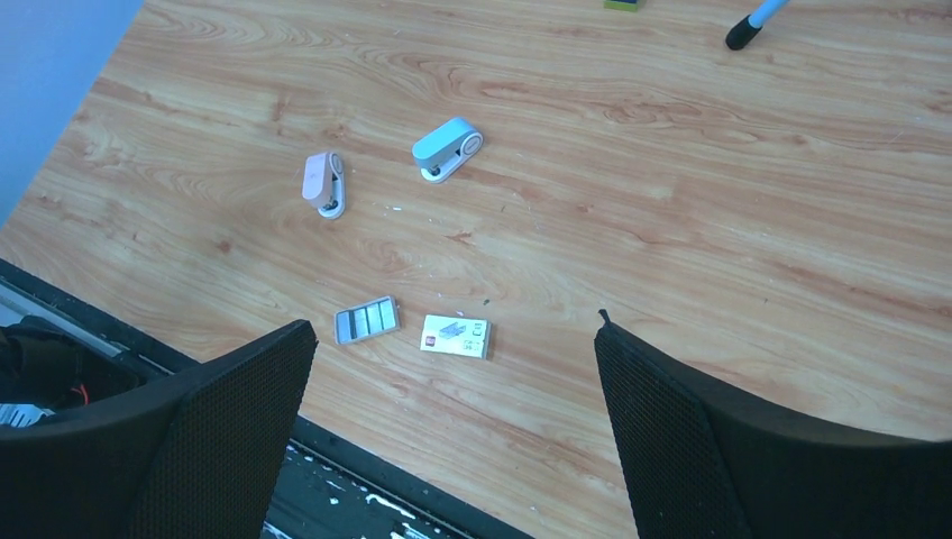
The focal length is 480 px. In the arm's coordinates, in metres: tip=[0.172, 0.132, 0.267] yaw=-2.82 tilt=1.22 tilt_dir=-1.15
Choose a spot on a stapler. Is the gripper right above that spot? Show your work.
Stapler: at (447, 146)
Going straight down, the gripper lands at: (548, 394)
Gap right in the picture ≈ -0.075 m
Gap up in the picture ≈ 0.216 m
Picture right, in the arm's axes = (cos(yaw), sin(yaw)) = (cos(-2.82), sin(-2.82)) = (-0.949, -0.316)
Picture up, in the arm's axes = (-sin(yaw), cos(yaw)) = (0.316, -0.949)
Move = gap right × picture right + gap up × picture up = -0.075 × (-0.949, -0.316) + 0.216 × (0.316, -0.949) = (0.139, -0.181) m
Target = tip + move = (0.172, 0.132) + (0.139, -0.181) = (0.311, -0.049) m
Distance to move = √(0.139² + (-0.181)²) = 0.228 m
Lined up (within 0.02 m)? 0.228 ≥ 0.02, so no
